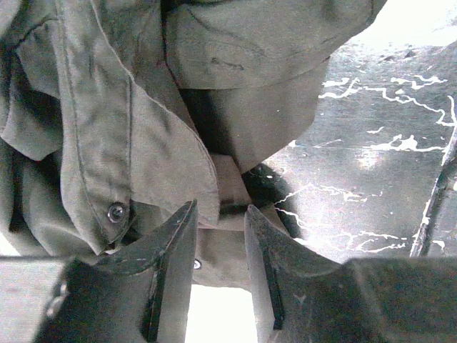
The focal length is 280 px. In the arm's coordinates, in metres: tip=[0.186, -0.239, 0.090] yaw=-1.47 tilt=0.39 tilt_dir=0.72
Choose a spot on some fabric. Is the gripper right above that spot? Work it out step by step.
Fabric: at (140, 106)
Where the gripper would land: (237, 166)
Error right in the picture ≈ -0.053 m
Error up in the picture ≈ 0.044 m
Picture right, in the arm's axes = (cos(yaw), sin(yaw)) = (cos(-1.47), sin(-1.47)) = (0.101, -0.995)
Picture up, in the arm's axes = (-sin(yaw), cos(yaw)) = (0.995, 0.101)
Move = error right × picture right + error up × picture up = -0.053 × (0.101, -0.995) + 0.044 × (0.995, 0.101) = (0.038, 0.057) m
Target = tip + move = (0.186, -0.239) + (0.038, 0.057) = (0.224, -0.182) m
Length of the move = √(0.038² + 0.057²) = 0.069 m
Lined up (within 0.02 m)? 0.069 ≥ 0.02, so no
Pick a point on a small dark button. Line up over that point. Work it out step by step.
Small dark button: at (116, 212)
Where the gripper would land: (237, 166)
Error right in the picture ≈ -0.067 m
Error up in the picture ≈ -0.017 m
Picture right, in the arm's axes = (cos(yaw), sin(yaw)) = (cos(-1.47), sin(-1.47)) = (0.101, -0.995)
Picture up, in the arm's axes = (-sin(yaw), cos(yaw)) = (0.995, 0.101)
Move = error right × picture right + error up × picture up = -0.067 × (0.101, -0.995) + (-0.017) × (0.995, 0.101) = (-0.024, 0.065) m
Target = tip + move = (0.186, -0.239) + (-0.024, 0.065) = (0.162, -0.174) m
Length of the move = √((-0.024)² + 0.065²) = 0.069 m
Already lined up (within 0.02 m)? 0.069 ≥ 0.02, so no
